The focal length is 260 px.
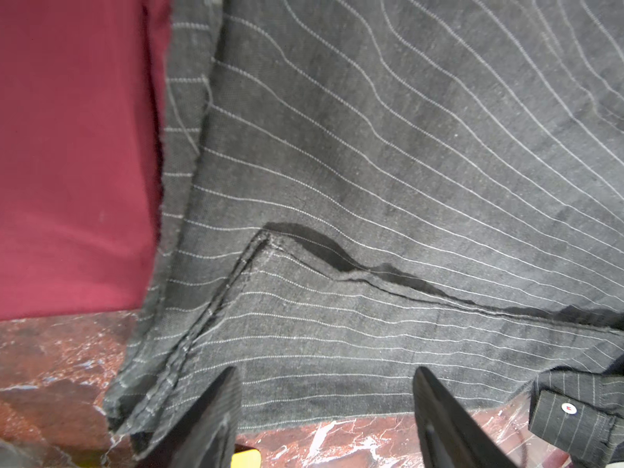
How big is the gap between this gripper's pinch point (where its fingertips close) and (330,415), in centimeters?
9.3

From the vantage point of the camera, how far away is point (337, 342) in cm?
15.8

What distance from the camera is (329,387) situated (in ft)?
0.55

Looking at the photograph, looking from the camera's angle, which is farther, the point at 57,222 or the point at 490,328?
the point at 490,328

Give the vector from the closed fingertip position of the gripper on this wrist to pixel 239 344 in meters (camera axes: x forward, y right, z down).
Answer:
(0.040, -0.041, 0.001)

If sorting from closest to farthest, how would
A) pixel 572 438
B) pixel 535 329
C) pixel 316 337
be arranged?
pixel 316 337 → pixel 535 329 → pixel 572 438

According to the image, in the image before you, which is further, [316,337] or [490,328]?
[490,328]

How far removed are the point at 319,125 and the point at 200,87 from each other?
39 mm

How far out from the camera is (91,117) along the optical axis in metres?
0.08

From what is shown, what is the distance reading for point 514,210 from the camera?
0.485 ft

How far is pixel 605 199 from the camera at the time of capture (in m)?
0.17

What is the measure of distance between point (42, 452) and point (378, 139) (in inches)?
9.09

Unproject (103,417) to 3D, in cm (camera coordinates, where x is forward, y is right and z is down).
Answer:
(15.2, -11.4, 9.5)

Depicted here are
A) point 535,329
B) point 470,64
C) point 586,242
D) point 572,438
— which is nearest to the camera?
point 470,64

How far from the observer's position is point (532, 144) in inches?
5.14

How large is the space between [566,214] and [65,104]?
0.824 feet

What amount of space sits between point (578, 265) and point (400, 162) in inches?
7.40

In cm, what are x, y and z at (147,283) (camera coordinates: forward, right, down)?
(10.5, -6.3, 1.8)

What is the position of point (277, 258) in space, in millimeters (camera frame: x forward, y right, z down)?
(116, -15, 10)

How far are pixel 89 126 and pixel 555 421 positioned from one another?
453 millimetres

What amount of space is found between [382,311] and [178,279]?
0.11 meters

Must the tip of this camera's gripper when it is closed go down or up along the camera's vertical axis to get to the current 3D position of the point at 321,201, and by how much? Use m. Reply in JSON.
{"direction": "up", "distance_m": 0.063}

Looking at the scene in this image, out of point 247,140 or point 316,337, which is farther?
point 316,337

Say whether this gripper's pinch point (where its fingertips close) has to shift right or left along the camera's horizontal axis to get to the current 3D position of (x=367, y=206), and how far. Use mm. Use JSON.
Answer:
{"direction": "right", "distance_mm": 21}

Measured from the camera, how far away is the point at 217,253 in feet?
0.34

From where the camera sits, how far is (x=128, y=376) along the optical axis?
0.352ft

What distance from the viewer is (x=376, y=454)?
259 millimetres
